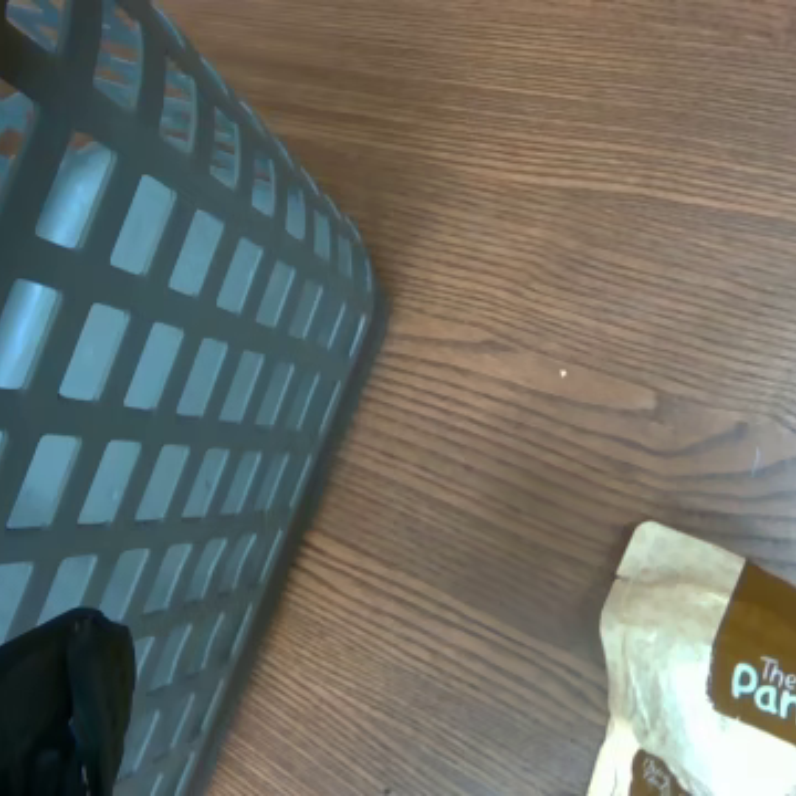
Moving straight along its axis, the tool tip reaches the level of the grey basket seen at 74,308 after 9.7cm.
The grey basket seen at 74,308 lies to the gripper's left.
